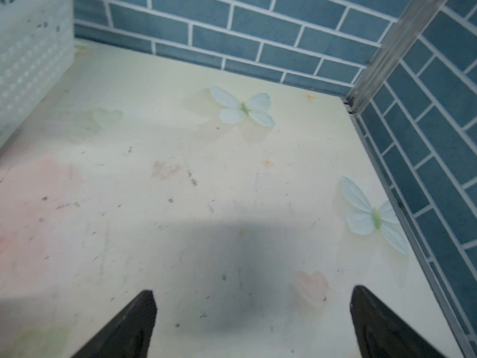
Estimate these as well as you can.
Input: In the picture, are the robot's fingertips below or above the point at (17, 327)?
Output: above
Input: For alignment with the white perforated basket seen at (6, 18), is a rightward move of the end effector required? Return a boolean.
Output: false
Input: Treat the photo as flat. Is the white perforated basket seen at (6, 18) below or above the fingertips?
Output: above
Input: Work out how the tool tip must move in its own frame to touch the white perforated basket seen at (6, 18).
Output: 181 millimetres left, then 114 millimetres up, then 136 millimetres forward
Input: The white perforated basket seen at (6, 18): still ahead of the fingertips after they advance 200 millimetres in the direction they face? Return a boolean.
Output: false
